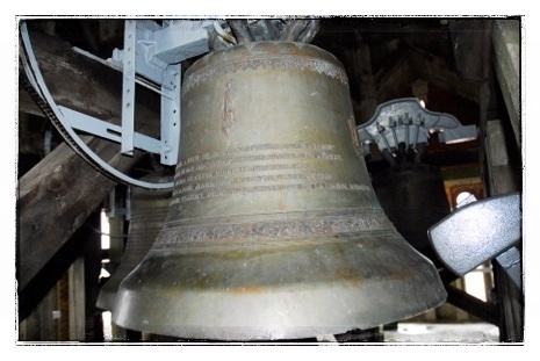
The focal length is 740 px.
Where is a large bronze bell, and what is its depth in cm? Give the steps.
Location: (273, 211)
Edge pixels: (261, 42), (280, 337)
Apparent span = sqrt((280 - 261)^2 + (337 - 42)^2) = 296 px
Actual span: about 100.0 cm
Depth = focal length * actual span / apparent span = 740 * 100.0 / 296 = 250.0 cm
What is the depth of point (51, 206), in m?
3.111
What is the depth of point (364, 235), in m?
2.513
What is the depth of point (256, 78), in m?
2.639
